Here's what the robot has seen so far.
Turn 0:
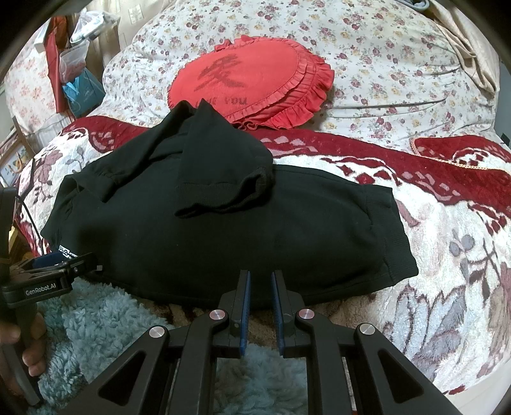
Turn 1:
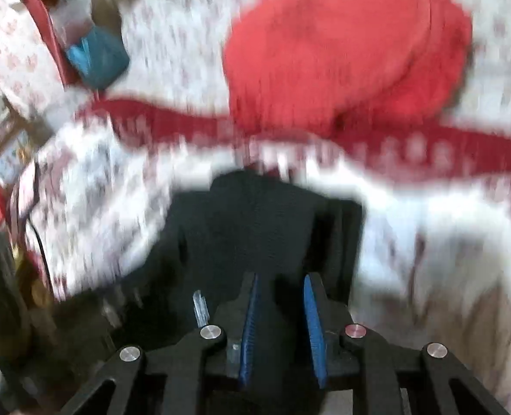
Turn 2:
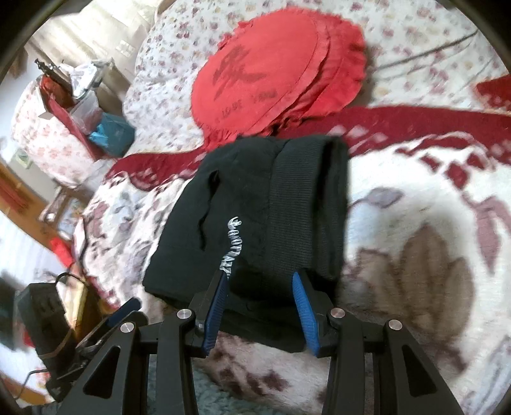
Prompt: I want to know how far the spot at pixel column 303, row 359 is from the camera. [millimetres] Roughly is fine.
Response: Roughly 114 mm.

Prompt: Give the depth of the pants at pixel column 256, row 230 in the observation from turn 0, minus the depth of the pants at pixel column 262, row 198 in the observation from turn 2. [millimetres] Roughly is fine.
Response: 35 mm.

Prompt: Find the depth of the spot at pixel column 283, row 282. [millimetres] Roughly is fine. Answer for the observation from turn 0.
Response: Roughly 104 mm.

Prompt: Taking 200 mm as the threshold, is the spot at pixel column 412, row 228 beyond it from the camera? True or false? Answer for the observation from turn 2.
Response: False.

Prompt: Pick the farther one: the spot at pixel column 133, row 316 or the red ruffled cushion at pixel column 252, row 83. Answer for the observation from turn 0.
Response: The red ruffled cushion at pixel column 252, row 83.

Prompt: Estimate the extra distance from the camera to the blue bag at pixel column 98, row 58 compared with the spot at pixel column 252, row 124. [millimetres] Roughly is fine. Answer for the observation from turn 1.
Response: Roughly 443 mm.

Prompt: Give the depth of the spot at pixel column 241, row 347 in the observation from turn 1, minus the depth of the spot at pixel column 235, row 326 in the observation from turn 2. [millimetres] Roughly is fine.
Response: -67 mm.

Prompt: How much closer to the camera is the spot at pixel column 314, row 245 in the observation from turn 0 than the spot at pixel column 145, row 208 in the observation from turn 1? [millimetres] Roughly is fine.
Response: 159 mm.

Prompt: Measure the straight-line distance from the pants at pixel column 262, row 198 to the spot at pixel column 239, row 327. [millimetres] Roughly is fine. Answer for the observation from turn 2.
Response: Roughly 102 mm.

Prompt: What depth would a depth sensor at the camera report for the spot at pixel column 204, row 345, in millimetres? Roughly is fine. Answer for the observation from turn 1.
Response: Roughly 72 mm.

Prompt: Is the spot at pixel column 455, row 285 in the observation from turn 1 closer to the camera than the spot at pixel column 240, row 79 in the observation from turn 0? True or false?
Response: True.

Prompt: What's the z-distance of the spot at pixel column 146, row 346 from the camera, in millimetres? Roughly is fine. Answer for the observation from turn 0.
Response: Roughly 54 mm.

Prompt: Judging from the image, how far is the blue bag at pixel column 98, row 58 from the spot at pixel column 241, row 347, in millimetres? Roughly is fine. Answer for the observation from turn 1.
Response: Roughly 1168 mm.

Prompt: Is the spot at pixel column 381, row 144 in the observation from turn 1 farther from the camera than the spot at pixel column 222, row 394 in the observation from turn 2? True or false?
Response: True.

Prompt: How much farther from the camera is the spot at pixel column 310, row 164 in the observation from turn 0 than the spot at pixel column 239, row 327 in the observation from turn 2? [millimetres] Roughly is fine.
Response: 106 mm.

